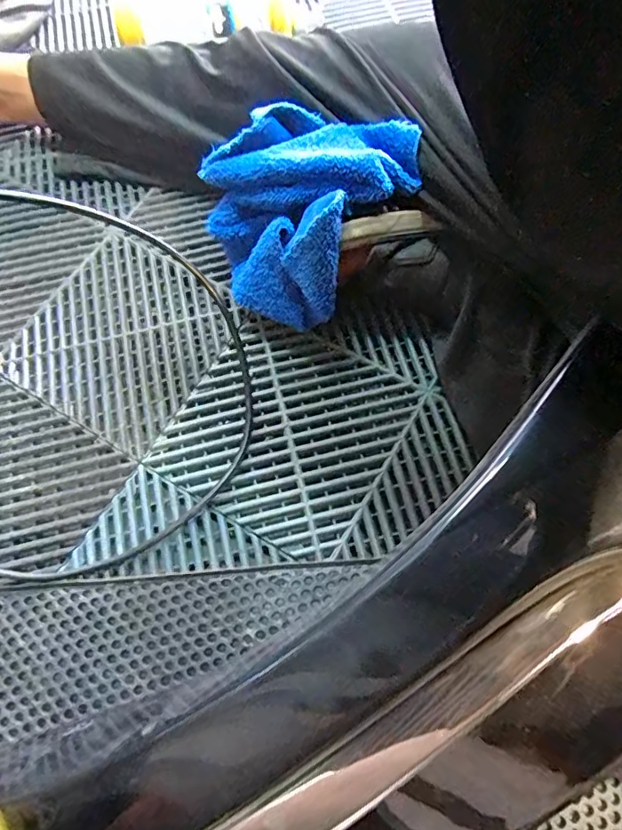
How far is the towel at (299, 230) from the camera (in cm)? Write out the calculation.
Edges: (300, 106), (300, 332)
Actual size ≈ 20.8 cm
Size in the image = 332 - 106 = 226 px
Focal length ≈ 510 px
Depth = focal length * actual size / size in the image = 510 * 20.8 / 226 = 46.9 cm
